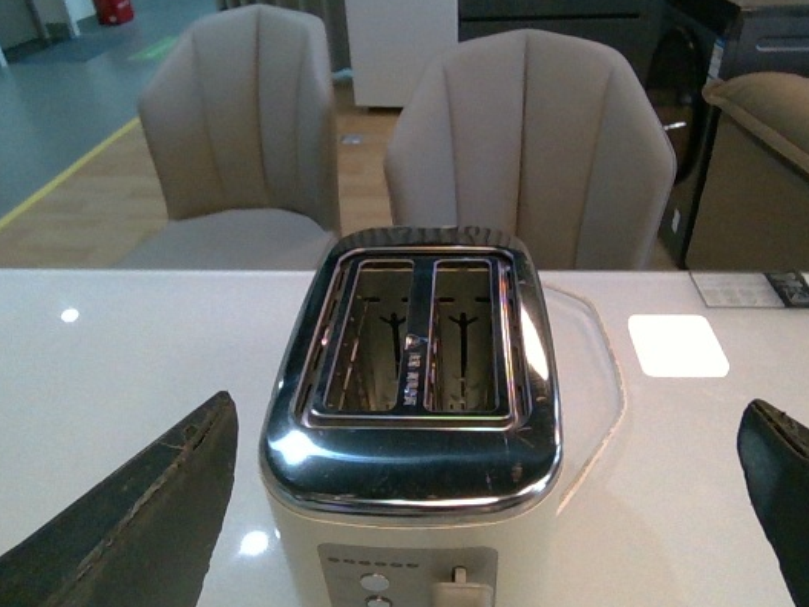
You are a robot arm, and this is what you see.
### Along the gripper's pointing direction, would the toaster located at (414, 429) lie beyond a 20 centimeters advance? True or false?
False.

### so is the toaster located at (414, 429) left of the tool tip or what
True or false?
True.

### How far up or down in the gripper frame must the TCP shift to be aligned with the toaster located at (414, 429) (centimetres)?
14.1 down

